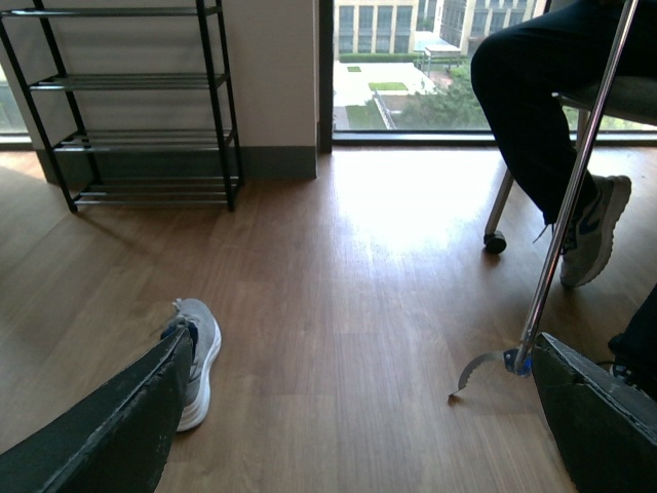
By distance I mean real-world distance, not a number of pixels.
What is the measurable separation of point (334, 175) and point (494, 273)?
690 millimetres

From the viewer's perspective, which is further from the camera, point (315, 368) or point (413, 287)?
point (413, 287)

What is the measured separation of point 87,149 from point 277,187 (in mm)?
607

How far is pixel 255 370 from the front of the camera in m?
0.734

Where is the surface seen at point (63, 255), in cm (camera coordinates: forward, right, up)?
(103.2, -67.6, -1.0)

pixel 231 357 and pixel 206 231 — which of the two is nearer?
pixel 231 357

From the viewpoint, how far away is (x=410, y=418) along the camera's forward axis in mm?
659

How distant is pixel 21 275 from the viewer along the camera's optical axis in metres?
0.963

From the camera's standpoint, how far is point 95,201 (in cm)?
126.6

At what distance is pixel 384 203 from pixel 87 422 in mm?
1245

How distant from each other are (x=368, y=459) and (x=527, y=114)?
68.9cm

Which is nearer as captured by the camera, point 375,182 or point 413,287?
point 413,287

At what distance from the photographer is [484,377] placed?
72.7cm

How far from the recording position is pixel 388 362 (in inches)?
29.65

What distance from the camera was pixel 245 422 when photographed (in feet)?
2.128

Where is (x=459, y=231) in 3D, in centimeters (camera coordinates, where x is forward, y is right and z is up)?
(114.3, 36.5, 5.5)

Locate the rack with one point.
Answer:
(132, 140)

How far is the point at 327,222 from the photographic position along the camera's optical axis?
1179 mm
